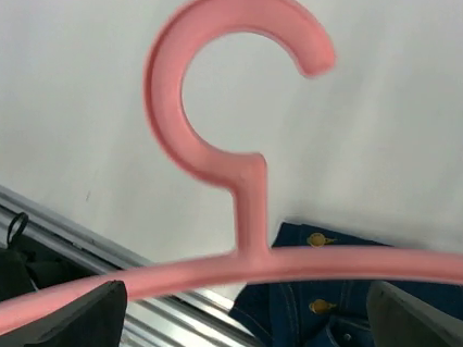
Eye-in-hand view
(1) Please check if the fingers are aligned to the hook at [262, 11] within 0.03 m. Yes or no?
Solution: No
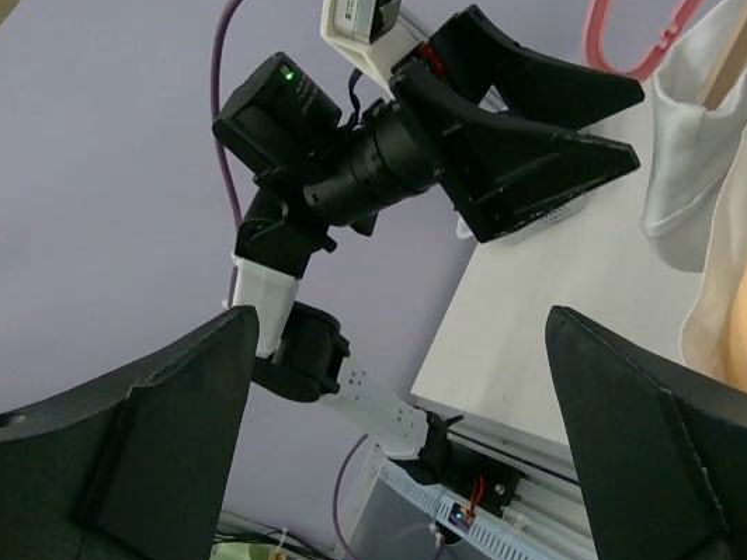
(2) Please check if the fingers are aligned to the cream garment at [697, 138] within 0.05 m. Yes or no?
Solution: No
